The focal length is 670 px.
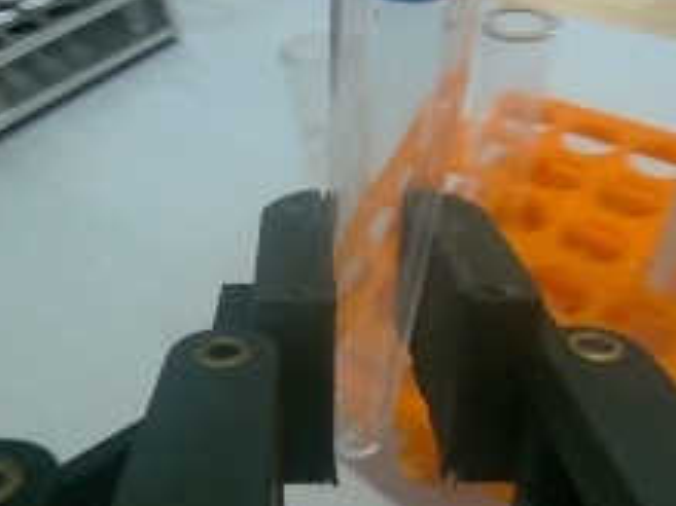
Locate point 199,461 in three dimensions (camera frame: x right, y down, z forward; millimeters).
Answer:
(-12, 18, 58)

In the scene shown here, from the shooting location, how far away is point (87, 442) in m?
0.212

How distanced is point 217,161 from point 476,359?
0.254 meters

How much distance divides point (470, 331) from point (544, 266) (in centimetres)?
10.8

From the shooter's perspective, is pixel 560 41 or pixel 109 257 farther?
pixel 560 41

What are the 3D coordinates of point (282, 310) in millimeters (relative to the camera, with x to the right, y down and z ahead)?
(-7, 7, 79)

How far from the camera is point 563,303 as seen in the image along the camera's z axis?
172mm

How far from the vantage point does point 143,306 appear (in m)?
0.253

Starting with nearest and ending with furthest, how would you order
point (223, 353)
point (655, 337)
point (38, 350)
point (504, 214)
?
point (223, 353), point (655, 337), point (504, 214), point (38, 350)

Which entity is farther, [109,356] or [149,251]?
[149,251]

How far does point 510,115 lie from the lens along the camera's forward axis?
15.1 centimetres

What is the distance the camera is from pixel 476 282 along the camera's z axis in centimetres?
8.0

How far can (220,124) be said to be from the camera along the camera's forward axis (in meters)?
0.341

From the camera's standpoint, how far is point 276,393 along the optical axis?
0.222ft

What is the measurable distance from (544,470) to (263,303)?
38 millimetres

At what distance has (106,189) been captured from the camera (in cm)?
31.1

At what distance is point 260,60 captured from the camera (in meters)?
0.388

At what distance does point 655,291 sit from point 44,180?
10.75 inches

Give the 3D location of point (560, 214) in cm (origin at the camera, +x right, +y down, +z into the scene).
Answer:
(6.3, -1.1, 19.4)

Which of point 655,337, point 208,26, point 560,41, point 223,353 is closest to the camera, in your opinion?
point 223,353

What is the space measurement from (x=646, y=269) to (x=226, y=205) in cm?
17.7

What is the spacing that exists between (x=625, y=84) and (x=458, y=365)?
0.294m

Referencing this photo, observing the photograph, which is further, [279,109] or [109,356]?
[279,109]
